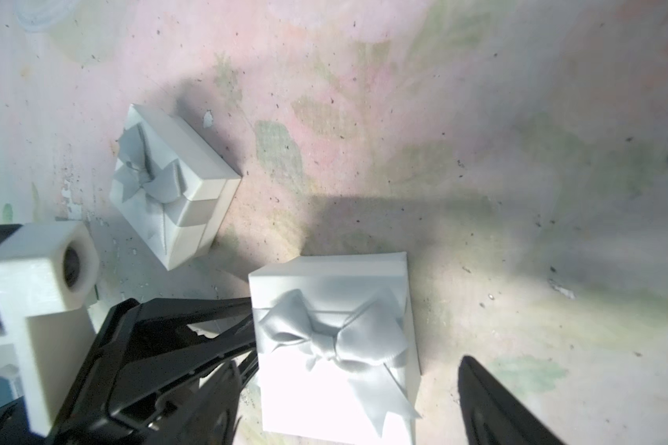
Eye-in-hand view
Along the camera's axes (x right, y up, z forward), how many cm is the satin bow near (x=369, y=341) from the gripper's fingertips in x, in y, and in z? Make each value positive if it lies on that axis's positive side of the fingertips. (1.0, 0.4, 1.3)
